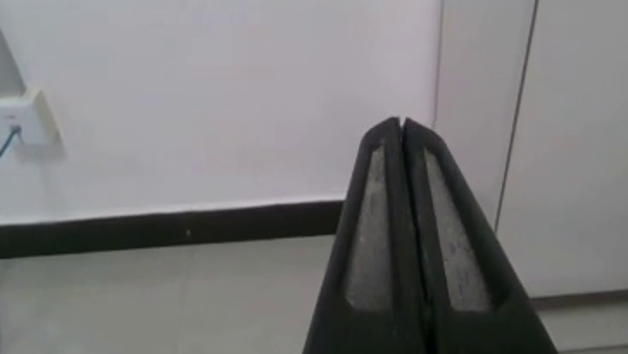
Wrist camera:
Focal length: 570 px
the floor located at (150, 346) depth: 89.4 centimetres
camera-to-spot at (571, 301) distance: 88.4 centimetres
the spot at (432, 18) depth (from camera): 79.4 centimetres
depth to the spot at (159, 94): 85.4 centimetres
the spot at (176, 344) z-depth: 89.1 centimetres
